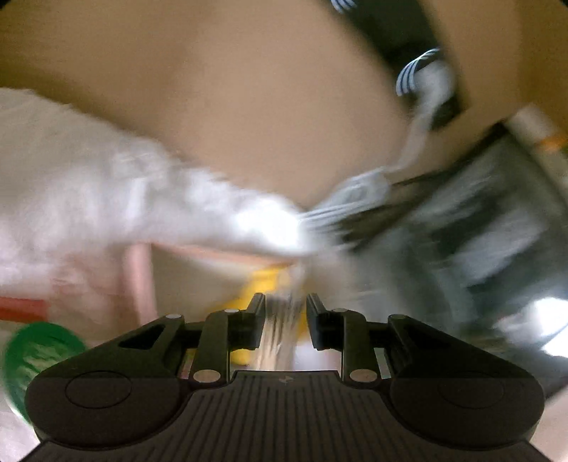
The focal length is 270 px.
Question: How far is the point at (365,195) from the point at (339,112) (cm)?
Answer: Looks like 12.5 centimetres.

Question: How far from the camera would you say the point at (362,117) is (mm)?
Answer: The camera is 309 millimetres from the point at (362,117).

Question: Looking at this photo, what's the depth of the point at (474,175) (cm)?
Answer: About 27.7 centimetres.

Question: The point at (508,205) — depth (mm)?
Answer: I'd estimate 243 millimetres.

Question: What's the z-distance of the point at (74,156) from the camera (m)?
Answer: Approximately 0.165 metres.

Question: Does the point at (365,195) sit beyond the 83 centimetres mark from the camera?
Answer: no

